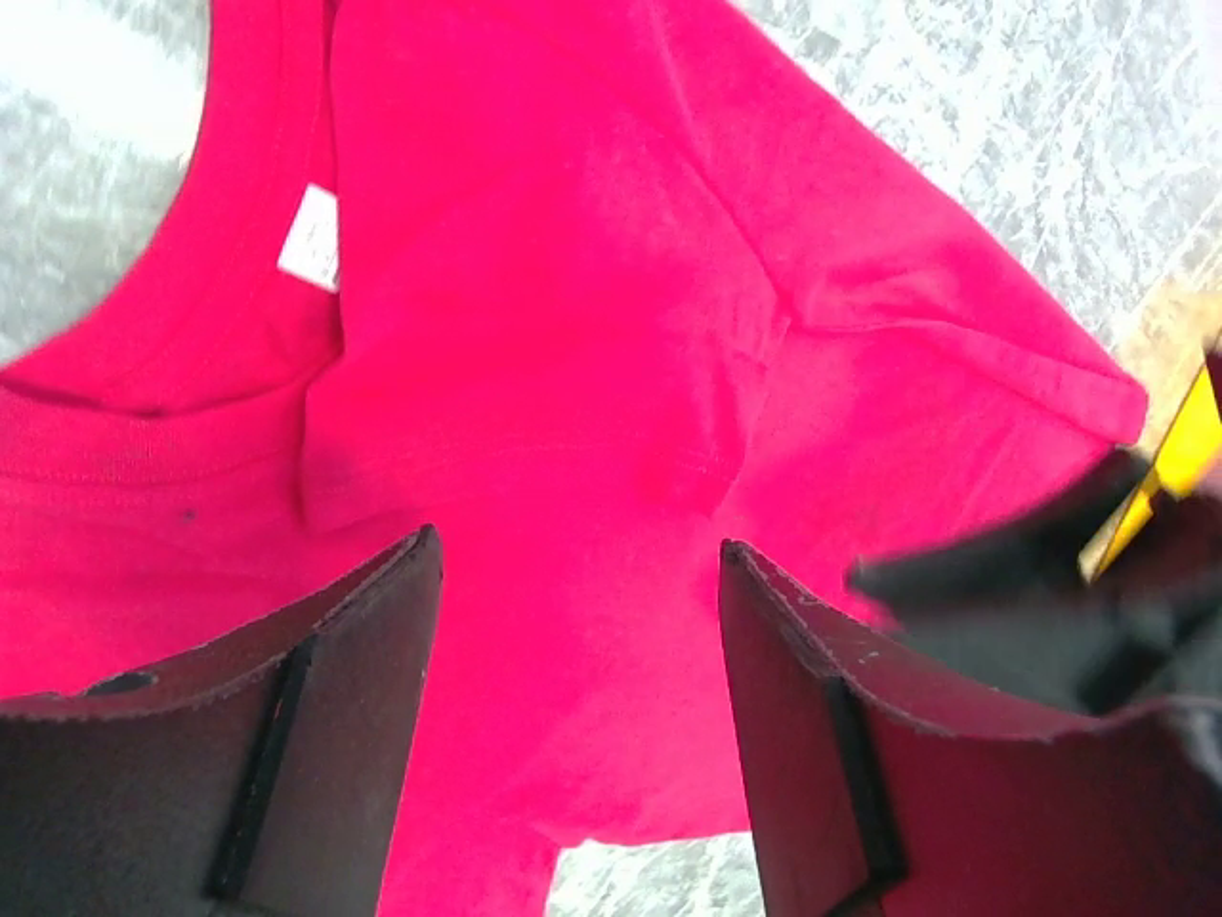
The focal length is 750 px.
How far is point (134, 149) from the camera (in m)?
0.190
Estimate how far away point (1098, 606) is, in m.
0.239
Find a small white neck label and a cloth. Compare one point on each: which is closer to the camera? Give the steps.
Small white neck label: at (312, 247), depth ≈ 21.7 cm
Cloth: at (652, 316), depth ≈ 28.9 cm
Comparison: 21.7 < 28.9
Closer: small white neck label
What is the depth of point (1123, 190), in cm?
49.8
